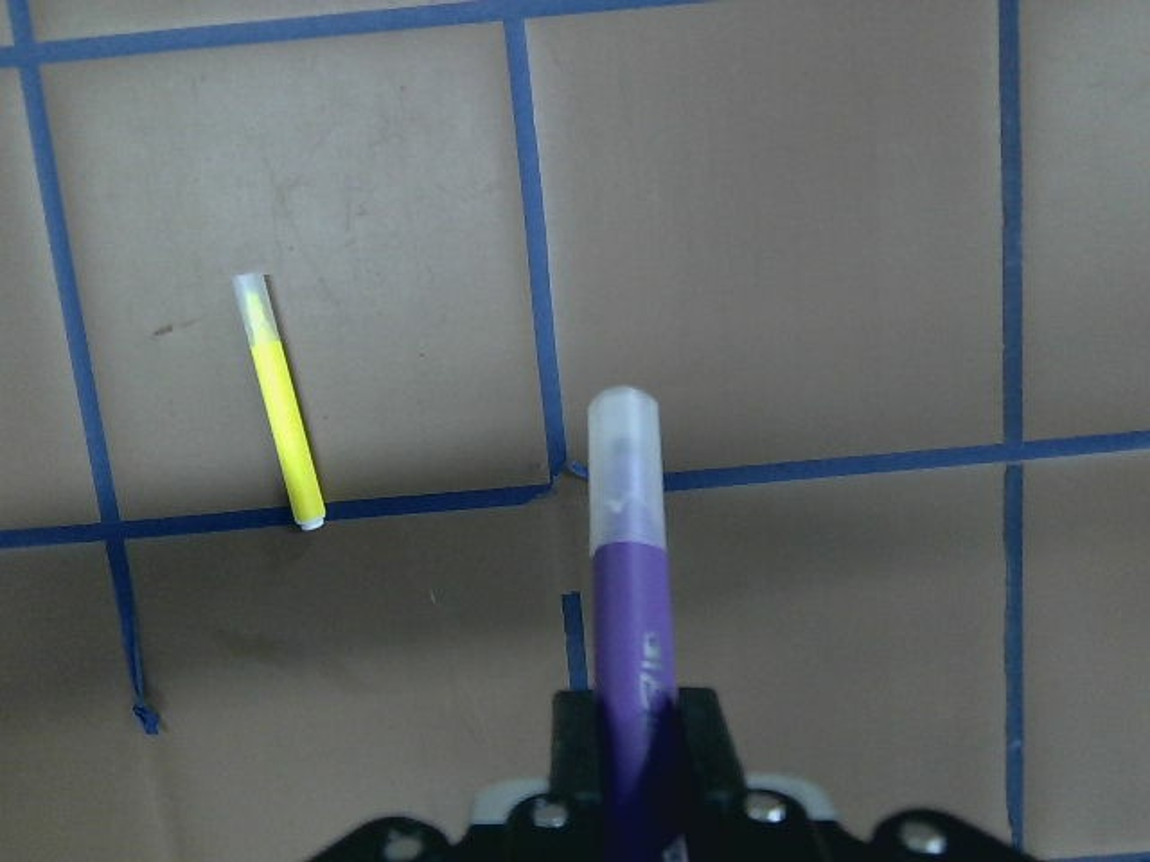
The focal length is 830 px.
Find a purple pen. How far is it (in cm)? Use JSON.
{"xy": [624, 462], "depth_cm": 17.9}
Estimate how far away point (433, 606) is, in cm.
44.6
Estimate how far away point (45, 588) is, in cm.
44.3
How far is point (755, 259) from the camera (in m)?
0.419
